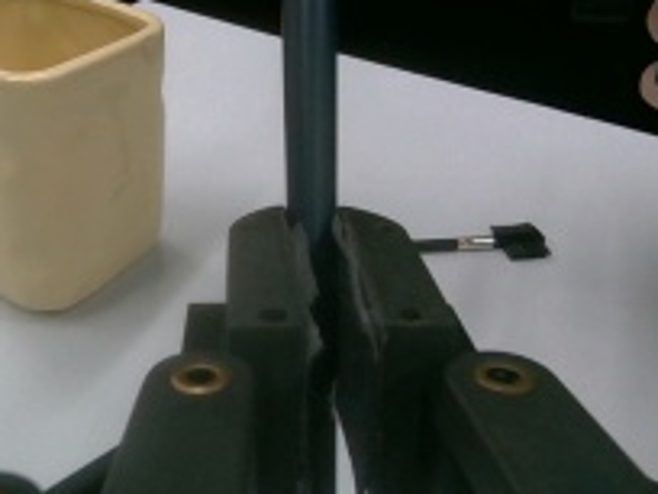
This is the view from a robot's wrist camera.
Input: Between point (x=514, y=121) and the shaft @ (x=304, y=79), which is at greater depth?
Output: Point (x=514, y=121)
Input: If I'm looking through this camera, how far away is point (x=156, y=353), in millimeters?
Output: 277mm
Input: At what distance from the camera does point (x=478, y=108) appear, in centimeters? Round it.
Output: 50cm
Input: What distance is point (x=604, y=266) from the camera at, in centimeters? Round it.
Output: 37cm
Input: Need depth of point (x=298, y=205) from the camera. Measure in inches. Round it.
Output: 4in
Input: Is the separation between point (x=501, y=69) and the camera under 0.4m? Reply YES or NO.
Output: NO
